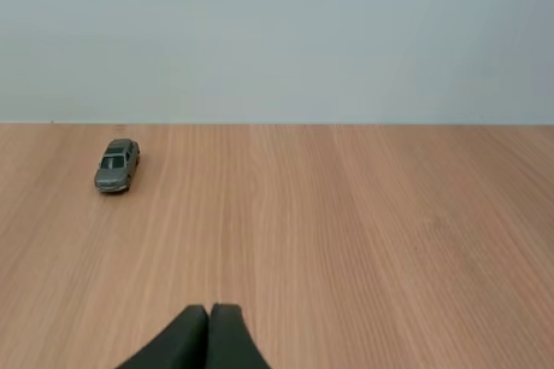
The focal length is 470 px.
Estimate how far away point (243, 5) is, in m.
0.418
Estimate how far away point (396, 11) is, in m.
0.428
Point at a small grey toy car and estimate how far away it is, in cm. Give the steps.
Pixel: (115, 173)
Opposite edges: (102, 160), (134, 172)
Span in pixels = sqrt((134 - 102)**2 + (172 - 160)**2) = 34 px
Real span ~ 2.8 cm
Distance = focal length * real span / span in pixels = 470 * 2.8 / 34 = 38.7 cm
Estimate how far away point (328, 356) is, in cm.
25.6
